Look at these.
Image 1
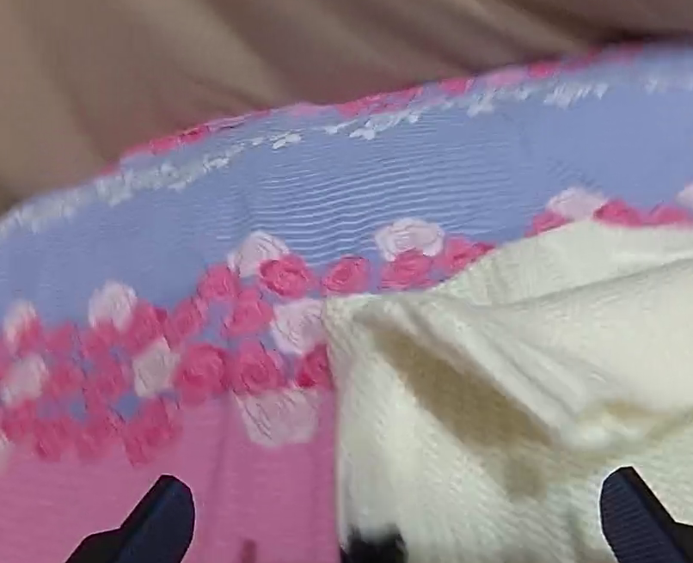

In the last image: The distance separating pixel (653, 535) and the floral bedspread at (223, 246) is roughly 0.306 m.
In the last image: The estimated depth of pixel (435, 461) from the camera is 0.157 m.
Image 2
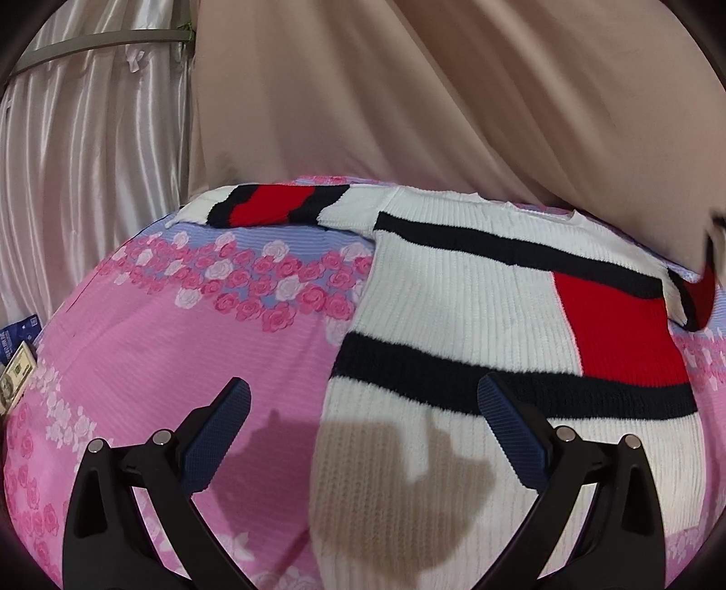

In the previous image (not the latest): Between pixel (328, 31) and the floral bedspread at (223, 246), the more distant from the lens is pixel (328, 31).
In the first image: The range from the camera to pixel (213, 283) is 0.316 m.
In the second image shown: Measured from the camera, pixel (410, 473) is 0.149 m away.
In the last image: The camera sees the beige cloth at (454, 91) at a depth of 0.334 m.
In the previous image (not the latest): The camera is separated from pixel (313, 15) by 0.409 m.
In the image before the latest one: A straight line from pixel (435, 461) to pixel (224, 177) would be 0.308 m long.
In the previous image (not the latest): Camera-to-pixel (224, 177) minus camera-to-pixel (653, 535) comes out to 0.326 m.
